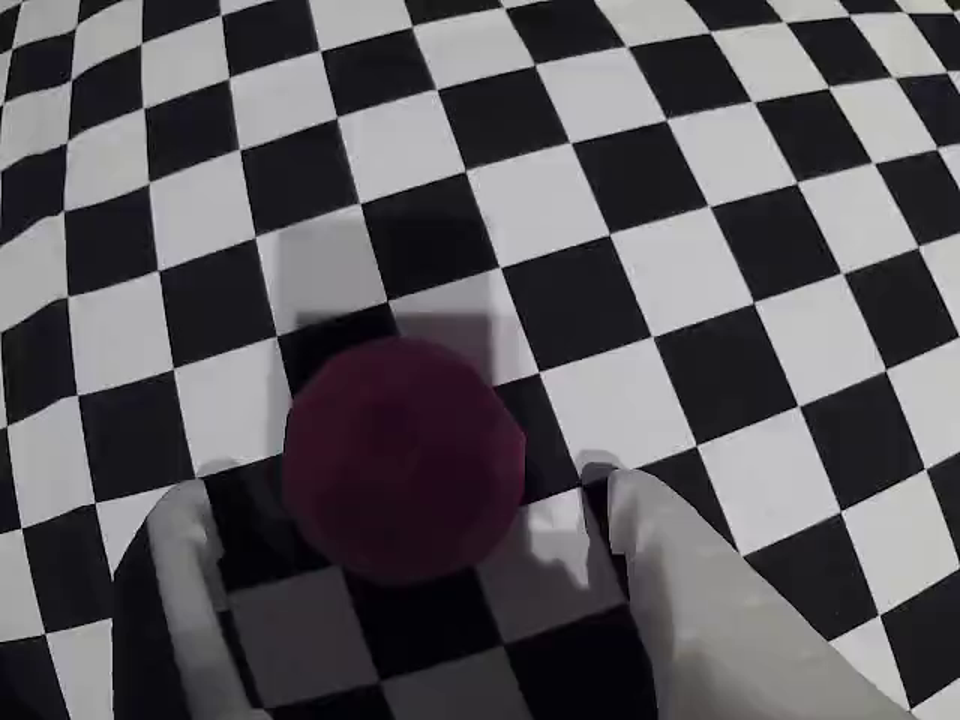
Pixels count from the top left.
Would you mind estimating how wide the pink ball at (405, 450) is? Report lengths in centimetres.
Answer:
Around 3.3 cm
